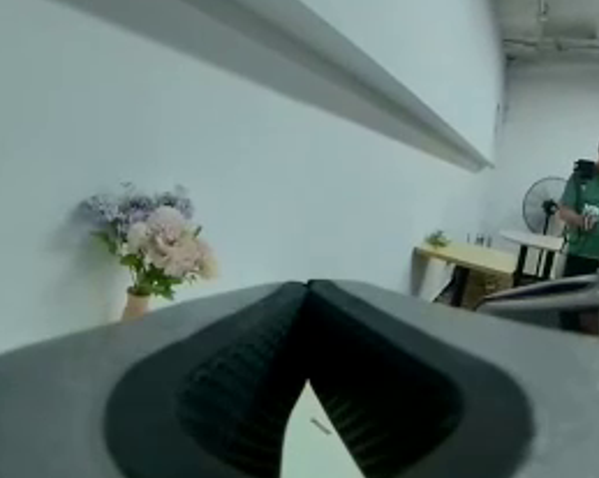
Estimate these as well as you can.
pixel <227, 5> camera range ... 0.61 metres.
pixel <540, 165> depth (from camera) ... 3.92 metres.
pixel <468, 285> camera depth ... 3.22 metres.
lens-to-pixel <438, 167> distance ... 2.21 metres.
